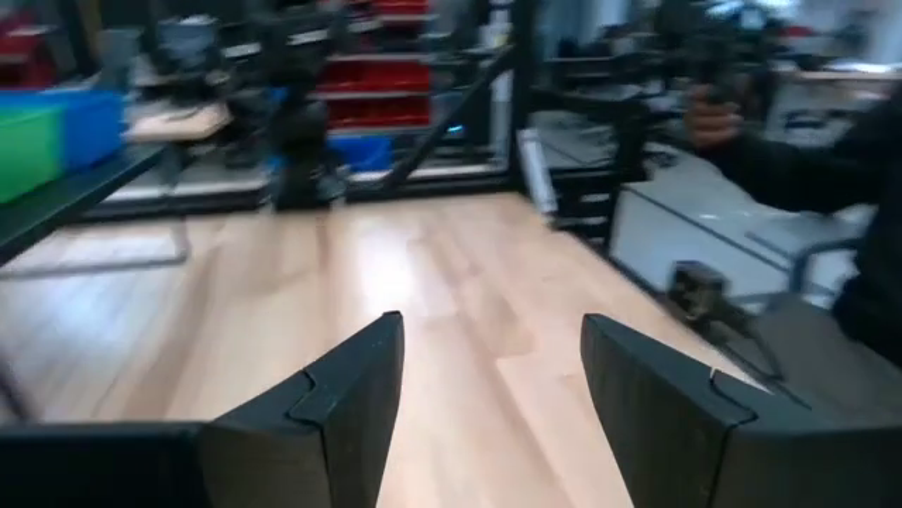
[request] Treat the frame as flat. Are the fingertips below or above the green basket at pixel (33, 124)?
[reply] below
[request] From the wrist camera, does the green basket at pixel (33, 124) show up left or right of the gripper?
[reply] left
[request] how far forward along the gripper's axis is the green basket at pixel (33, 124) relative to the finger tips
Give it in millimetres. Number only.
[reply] 273
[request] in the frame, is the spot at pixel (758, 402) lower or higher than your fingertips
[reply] lower
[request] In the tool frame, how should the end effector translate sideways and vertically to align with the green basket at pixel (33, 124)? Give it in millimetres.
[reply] left 344, up 33
